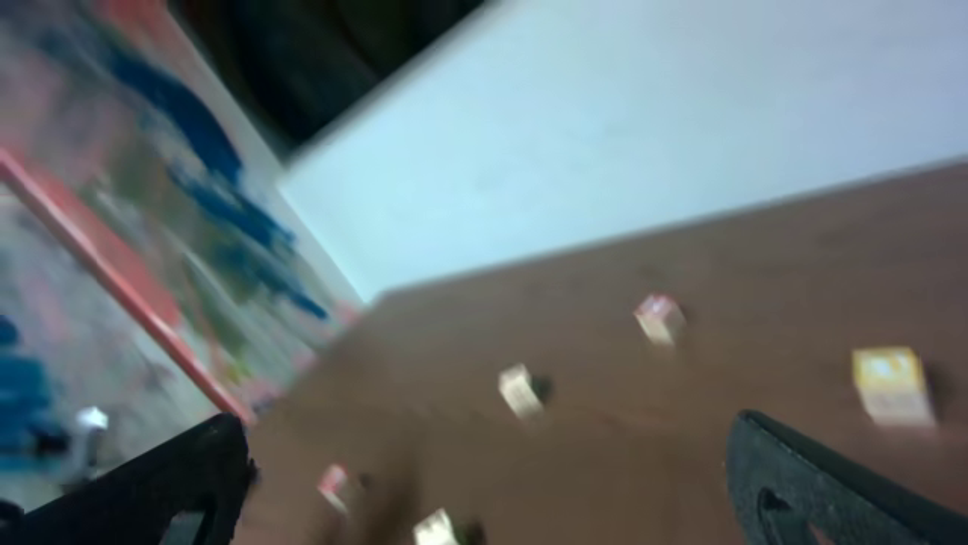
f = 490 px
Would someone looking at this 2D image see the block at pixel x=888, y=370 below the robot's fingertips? No.
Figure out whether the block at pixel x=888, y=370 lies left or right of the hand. From what I can see, right.
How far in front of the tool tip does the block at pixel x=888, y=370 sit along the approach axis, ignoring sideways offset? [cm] 17.4 centimeters.
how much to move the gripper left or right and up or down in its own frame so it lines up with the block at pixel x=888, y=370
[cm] Go 24.7 centimeters right and 10.6 centimeters down.
